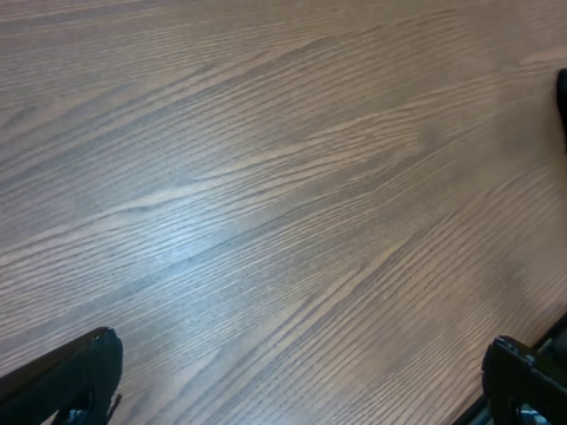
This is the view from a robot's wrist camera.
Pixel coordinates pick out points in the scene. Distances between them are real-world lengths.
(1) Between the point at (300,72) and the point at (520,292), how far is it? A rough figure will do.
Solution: approx. 42 cm
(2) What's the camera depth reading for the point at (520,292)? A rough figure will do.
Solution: approx. 50 cm
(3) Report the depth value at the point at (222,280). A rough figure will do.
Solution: approx. 38 cm
